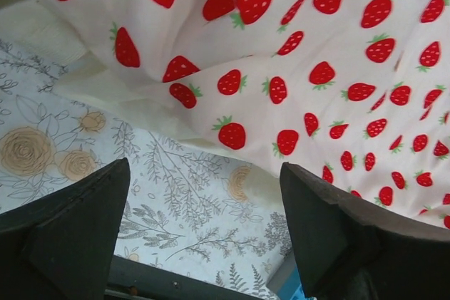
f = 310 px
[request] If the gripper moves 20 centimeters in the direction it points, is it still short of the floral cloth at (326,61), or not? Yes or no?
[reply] no
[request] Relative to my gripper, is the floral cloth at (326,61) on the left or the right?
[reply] Hmm, right.
